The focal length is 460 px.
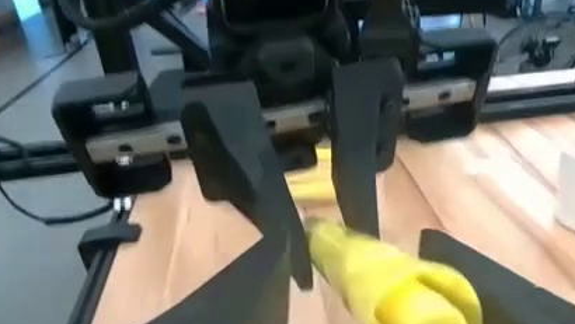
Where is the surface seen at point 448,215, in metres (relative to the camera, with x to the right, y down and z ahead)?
(0.169, 0.056, 0.469)

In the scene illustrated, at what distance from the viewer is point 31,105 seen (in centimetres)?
346.3

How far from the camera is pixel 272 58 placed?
190mm

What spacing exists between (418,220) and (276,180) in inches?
13.58

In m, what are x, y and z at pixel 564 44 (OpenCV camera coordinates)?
(1.604, -0.682, 2.534)

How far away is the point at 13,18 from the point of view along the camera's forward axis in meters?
5.006

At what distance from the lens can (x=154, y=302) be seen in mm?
402

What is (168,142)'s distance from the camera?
19.6cm

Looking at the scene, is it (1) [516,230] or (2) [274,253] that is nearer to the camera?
(2) [274,253]

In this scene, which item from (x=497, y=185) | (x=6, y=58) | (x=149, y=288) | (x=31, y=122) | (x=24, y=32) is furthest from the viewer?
(x=24, y=32)

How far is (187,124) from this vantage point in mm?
176

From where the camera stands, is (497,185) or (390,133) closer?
(390,133)

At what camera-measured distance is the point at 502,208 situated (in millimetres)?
469

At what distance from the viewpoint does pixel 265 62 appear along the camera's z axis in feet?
0.624

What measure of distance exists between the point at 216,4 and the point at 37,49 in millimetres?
5548

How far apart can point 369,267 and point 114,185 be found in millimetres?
156

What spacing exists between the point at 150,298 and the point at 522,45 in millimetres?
2852

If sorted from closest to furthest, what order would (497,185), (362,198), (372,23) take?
1. (362,198)
2. (497,185)
3. (372,23)

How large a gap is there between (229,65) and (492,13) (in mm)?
891

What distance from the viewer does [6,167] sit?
0.630 meters

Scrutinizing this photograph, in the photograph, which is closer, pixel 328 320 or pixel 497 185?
pixel 328 320

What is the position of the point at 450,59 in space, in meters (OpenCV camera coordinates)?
(0.074, -0.046, 0.202)

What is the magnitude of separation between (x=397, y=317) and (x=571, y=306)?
1.09 inches
